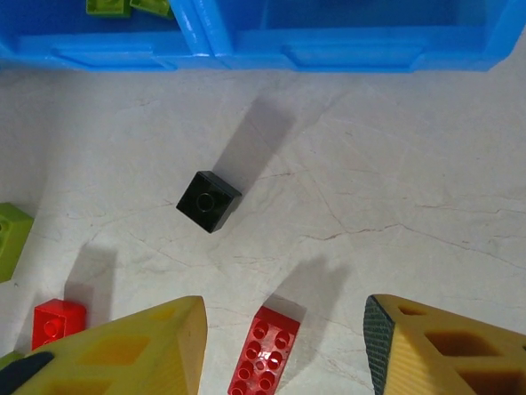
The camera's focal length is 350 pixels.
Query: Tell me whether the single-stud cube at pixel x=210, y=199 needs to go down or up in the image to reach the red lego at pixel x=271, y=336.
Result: down
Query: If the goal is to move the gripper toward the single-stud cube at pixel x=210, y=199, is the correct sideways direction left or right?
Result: left
